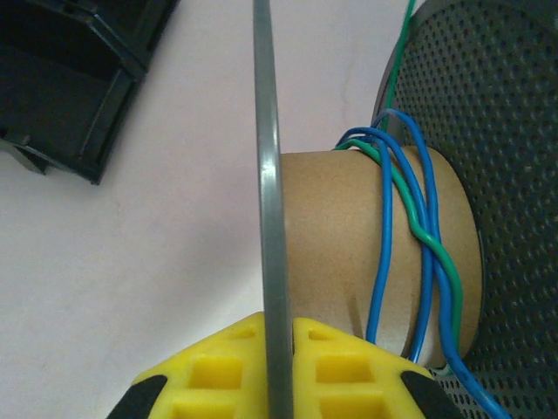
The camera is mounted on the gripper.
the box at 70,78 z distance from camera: 13.0 in.
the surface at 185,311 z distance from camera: 12.4 in.
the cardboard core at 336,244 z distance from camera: 4.3 in.
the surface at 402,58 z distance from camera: 5.9 in.
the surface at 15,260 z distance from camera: 11.2 in.
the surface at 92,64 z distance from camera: 12.5 in.
